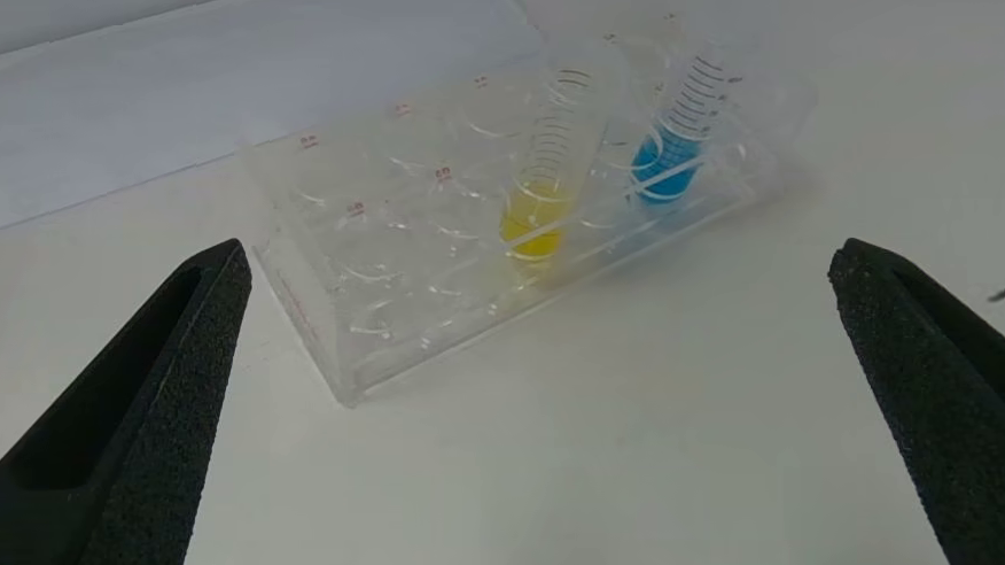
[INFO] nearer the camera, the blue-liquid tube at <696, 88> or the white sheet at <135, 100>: the blue-liquid tube
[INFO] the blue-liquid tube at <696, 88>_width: 2.3 cm
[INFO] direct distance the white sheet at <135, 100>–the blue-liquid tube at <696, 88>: 26.8 cm
